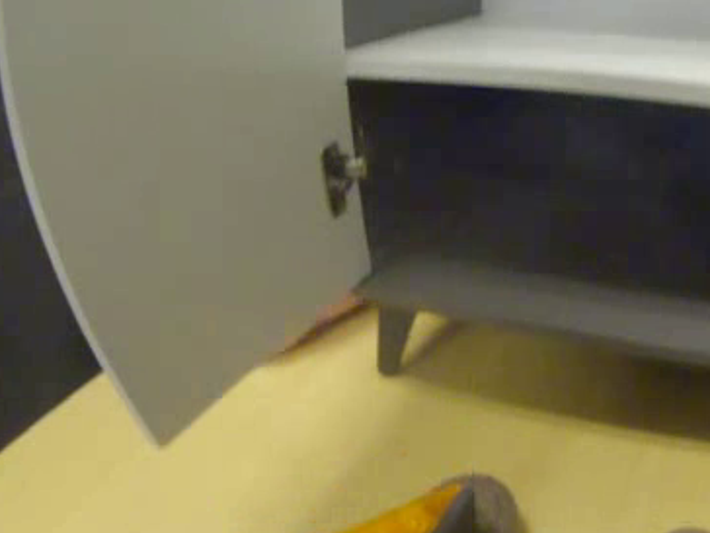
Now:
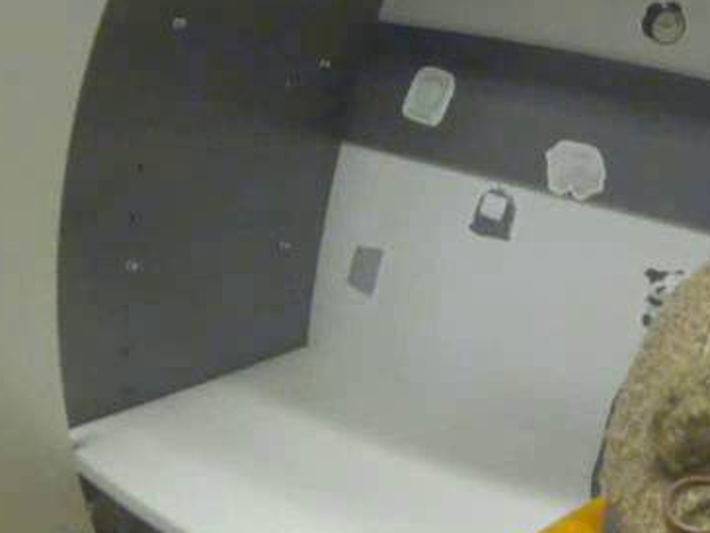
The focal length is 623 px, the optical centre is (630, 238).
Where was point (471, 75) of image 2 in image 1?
out of view
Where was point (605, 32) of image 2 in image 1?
out of view
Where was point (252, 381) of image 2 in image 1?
[453, 27]
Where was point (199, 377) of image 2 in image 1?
[418, 27]
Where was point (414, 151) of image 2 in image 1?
out of view
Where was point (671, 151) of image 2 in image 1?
out of view
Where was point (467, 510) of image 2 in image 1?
[651, 49]
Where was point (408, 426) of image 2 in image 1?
[587, 33]
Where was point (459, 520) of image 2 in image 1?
[648, 51]
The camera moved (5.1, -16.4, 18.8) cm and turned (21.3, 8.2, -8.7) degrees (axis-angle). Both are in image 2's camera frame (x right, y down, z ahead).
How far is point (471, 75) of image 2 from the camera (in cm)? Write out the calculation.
Match in image 1: out of view, so can't triangulate
Depth by eye: about 46.0 cm
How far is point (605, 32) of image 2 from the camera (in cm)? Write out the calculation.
Match in image 1: out of view, so can't triangulate
Depth by eye: about 44.6 cm
